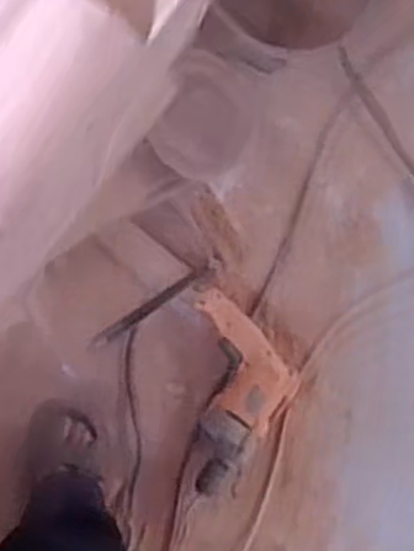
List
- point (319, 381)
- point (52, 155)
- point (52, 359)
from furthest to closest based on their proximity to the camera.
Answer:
point (319, 381)
point (52, 359)
point (52, 155)

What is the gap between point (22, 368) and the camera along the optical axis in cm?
126.2

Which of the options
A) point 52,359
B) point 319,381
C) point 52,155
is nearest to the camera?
point 52,155

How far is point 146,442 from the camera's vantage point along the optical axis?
1.330 meters

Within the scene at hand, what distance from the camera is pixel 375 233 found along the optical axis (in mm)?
1455

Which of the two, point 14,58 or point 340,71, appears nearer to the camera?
point 14,58

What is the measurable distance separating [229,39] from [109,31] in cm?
118.0

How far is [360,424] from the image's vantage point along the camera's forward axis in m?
1.423

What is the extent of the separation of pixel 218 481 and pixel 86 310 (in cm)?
31.9

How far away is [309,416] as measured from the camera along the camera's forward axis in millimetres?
1396

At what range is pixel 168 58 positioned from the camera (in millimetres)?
290

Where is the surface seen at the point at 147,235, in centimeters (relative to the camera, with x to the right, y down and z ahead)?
(-8.9, -5.9, 133.6)

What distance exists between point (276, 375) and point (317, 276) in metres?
0.180

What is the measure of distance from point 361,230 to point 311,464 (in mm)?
377

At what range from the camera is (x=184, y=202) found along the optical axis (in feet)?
4.442

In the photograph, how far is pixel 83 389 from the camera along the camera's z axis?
4.209 feet

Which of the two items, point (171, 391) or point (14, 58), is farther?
point (171, 391)

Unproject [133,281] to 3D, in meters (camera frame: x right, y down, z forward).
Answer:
(-0.109, 0.008, 1.331)

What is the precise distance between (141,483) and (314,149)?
1.931 feet

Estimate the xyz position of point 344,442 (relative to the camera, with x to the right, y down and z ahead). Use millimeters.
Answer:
(213, 261, 1411)

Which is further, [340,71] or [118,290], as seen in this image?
[340,71]

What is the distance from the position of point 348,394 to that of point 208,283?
0.932 ft

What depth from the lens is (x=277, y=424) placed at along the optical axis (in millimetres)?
1380
